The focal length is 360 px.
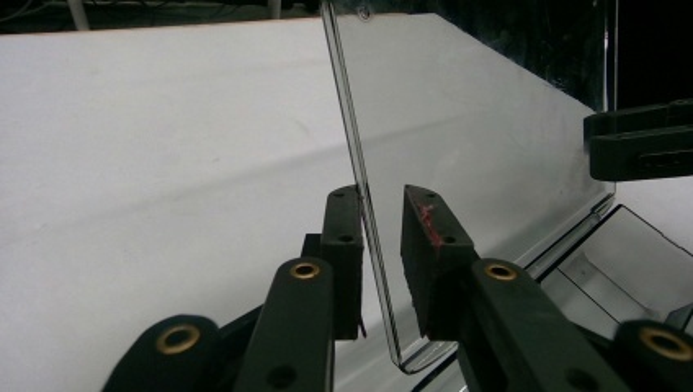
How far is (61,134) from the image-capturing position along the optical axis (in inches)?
8.15

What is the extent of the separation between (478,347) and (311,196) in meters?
0.159

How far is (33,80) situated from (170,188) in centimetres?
13.4

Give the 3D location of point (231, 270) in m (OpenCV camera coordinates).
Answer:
(-0.056, 0.037, 0.173)

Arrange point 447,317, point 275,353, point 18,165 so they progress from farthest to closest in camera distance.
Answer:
point 18,165, point 447,317, point 275,353

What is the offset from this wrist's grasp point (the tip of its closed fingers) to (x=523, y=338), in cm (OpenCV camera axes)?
(1.6, 1.5, -6.0)

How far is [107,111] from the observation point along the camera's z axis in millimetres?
228

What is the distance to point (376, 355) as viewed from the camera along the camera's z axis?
0.531 ft

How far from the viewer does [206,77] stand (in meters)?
0.278

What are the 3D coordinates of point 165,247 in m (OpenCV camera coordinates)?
(-0.088, 0.026, 0.174)

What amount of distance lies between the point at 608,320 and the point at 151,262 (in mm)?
252

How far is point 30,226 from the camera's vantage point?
0.166 meters

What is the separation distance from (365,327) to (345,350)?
1.5 cm

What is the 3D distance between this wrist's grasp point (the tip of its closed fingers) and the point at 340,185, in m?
0.120

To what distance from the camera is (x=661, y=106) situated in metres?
0.196

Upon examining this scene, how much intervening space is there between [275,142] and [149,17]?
1457 millimetres

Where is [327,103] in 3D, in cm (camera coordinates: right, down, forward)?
(-1.4, -7.6, 29.2)

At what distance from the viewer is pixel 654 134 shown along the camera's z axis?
0.162m

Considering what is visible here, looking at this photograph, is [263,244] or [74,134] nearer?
[263,244]

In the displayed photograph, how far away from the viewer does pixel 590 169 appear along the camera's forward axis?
181 mm

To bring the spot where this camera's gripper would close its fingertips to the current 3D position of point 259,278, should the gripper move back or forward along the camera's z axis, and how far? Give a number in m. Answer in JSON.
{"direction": "forward", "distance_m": 0.062}

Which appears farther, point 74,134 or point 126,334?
point 74,134

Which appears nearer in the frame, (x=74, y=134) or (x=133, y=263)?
(x=133, y=263)

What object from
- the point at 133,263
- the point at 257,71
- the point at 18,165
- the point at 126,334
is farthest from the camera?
the point at 257,71

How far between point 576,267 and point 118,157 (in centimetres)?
29.2

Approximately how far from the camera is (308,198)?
0.710ft

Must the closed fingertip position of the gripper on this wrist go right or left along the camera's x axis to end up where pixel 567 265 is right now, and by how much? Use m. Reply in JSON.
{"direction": "right", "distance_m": 0.134}
